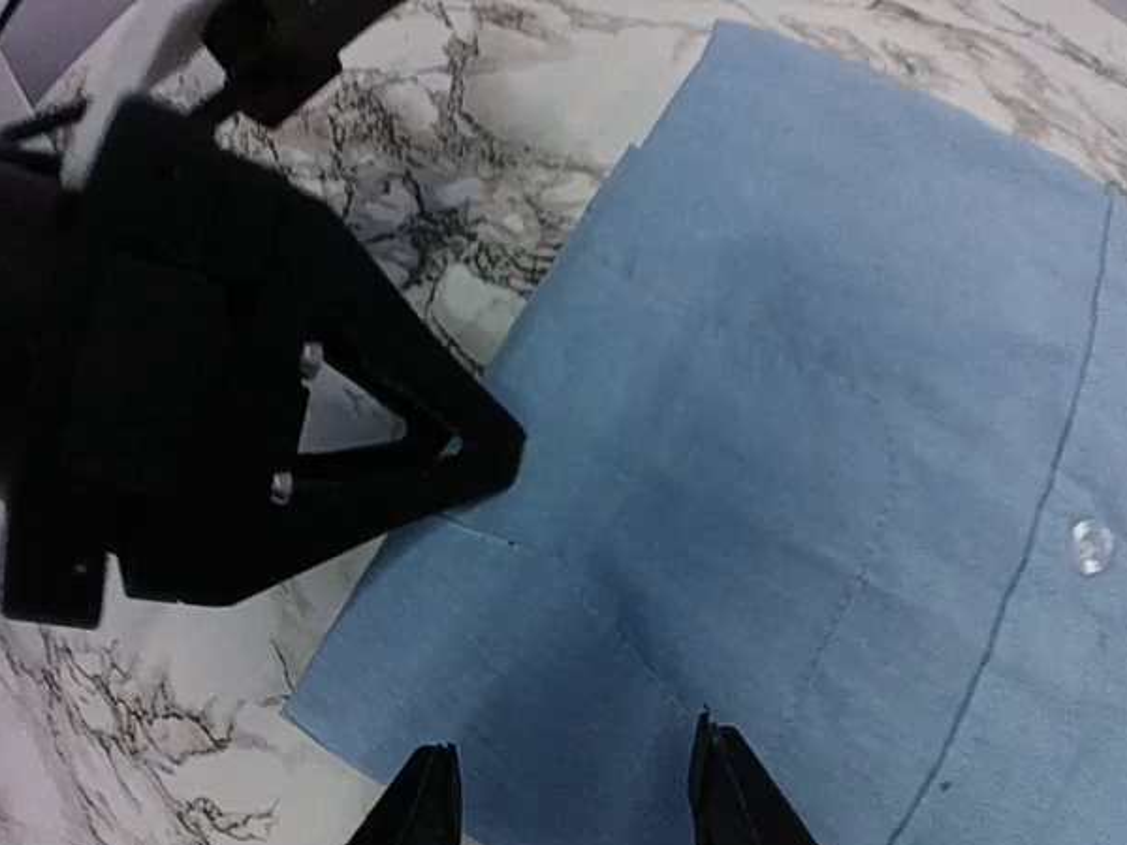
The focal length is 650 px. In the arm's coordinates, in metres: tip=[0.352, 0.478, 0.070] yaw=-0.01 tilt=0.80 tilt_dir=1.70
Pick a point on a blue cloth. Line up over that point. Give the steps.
Blue cloth: pixel (828, 375)
Going straight down, the gripper lands at: (581, 748)
Offset right in the picture: about 0.063 m
Offset up in the picture: about 0.083 m
Picture right, in the arm's axes = (cos(yaw), sin(yaw)) = (cos(-0.01), sin(-0.01)) = (1.000, -0.010)
Picture up, in the arm's axes = (-sin(yaw), cos(yaw)) = (0.010, 1.000)
Move = offset right * picture right + offset up * picture up = 0.063 * (1.000, -0.010) + 0.083 * (0.010, 1.000) = (0.064, 0.082) m
Target = tip + move = (0.352, 0.478) + (0.064, 0.082) = (0.416, 0.560) m
Distance to move = sqrt(0.064^2 + 0.082^2) = 0.104 m
Already lined up (within 0.02 m)? 0.104 >= 0.02, so no
